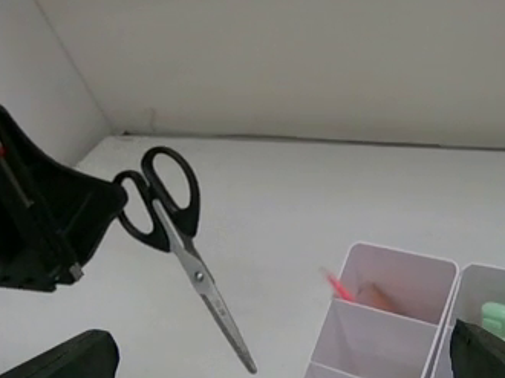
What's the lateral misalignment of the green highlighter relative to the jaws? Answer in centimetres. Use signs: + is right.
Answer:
14
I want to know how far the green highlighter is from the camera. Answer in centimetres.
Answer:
44
